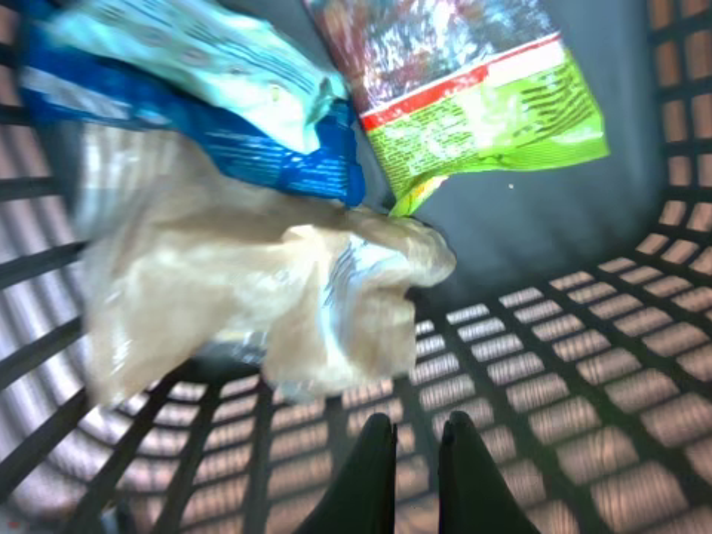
From the camera's view, to reach the basket at (651, 325), which way must the blue packet travel horizontally? right
Is the basket at (651, 325) down or up from the blue packet, going by the image? down
